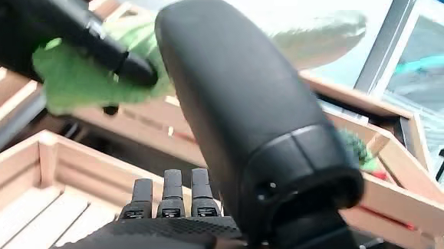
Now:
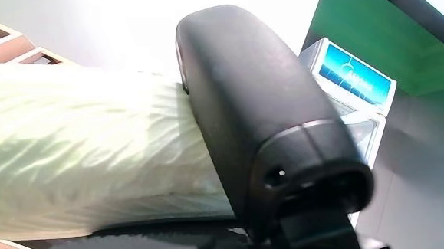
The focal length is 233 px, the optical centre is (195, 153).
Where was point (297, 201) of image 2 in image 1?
on the gripper
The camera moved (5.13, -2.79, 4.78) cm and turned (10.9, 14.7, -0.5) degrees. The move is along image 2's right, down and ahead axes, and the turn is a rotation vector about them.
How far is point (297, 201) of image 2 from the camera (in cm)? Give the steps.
Match in image 1: it moves with the camera, so can't triangulate
Depth ≈ 5.8 cm
